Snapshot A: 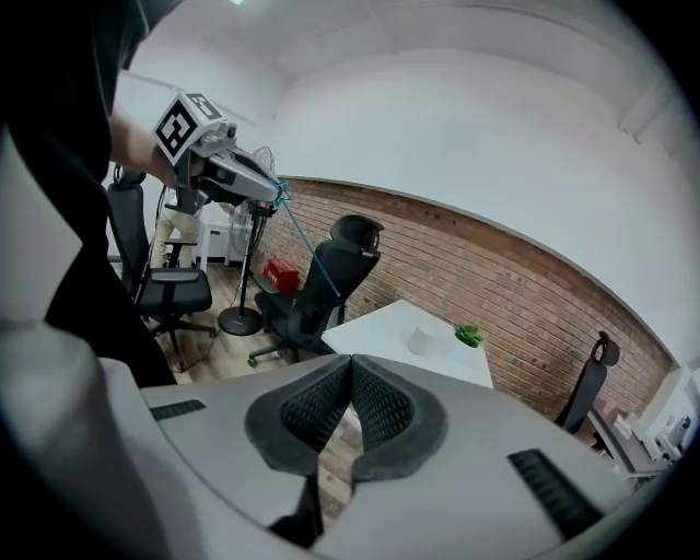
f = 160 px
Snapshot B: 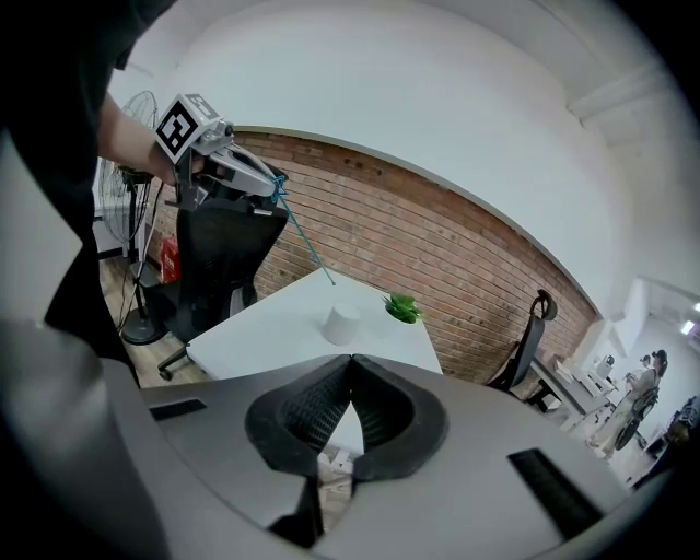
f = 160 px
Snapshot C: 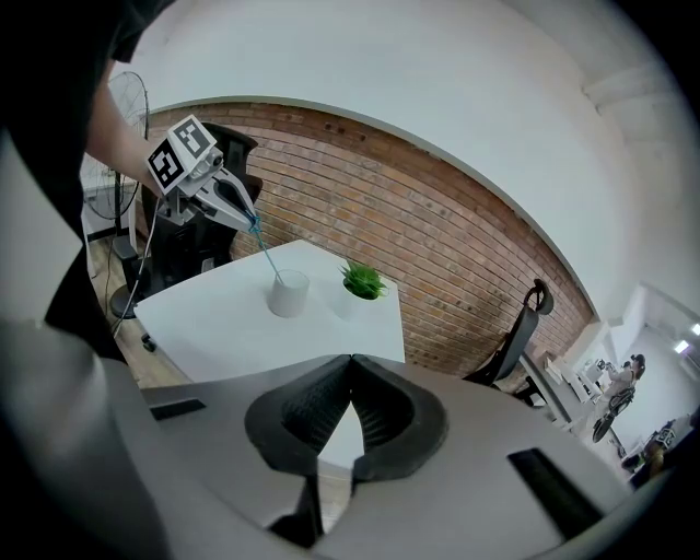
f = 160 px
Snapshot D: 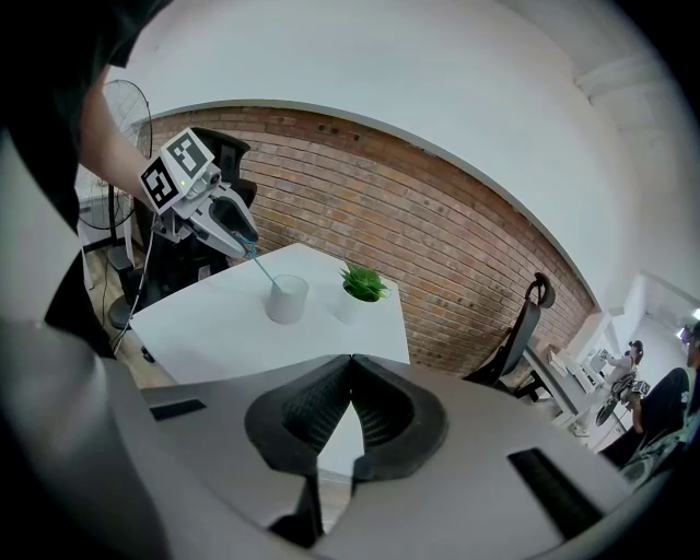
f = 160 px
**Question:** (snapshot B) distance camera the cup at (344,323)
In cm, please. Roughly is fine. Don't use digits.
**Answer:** Forty centimetres

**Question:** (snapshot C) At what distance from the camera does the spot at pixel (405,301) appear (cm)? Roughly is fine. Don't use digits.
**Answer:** One hundred one centimetres

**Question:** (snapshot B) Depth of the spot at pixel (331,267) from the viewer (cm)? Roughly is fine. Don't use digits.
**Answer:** One hundred one centimetres

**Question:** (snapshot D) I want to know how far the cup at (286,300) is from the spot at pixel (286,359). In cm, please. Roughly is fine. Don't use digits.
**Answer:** Thirteen centimetres

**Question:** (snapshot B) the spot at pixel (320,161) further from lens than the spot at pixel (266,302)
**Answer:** Yep

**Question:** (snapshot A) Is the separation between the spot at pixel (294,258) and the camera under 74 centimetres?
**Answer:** Nope

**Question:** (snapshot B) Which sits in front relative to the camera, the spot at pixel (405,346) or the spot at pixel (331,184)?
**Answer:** The spot at pixel (405,346)

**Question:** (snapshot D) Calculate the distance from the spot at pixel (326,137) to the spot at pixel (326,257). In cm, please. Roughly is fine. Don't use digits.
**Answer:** Sixty-four centimetres

